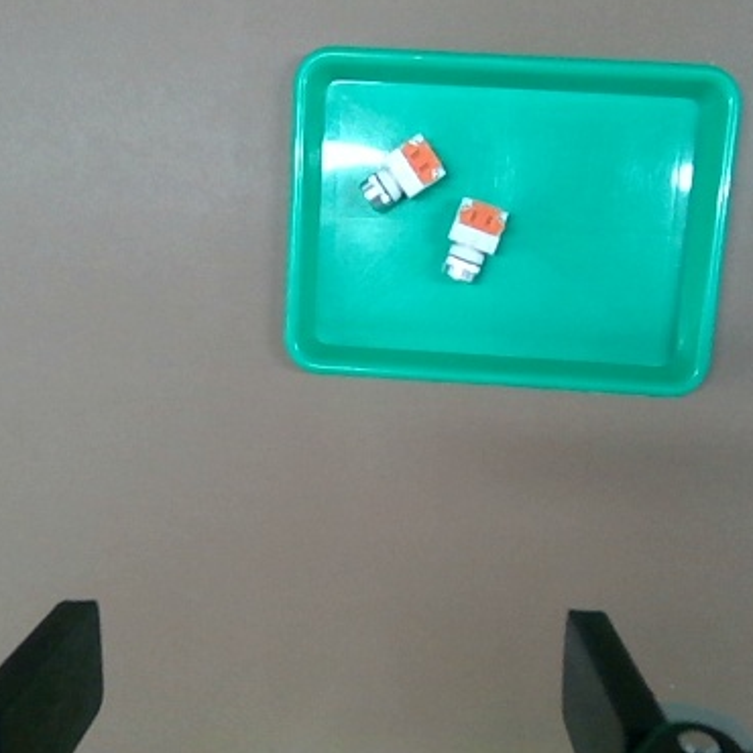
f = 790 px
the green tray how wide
~33.6 centimetres.
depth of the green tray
~62.3 centimetres.
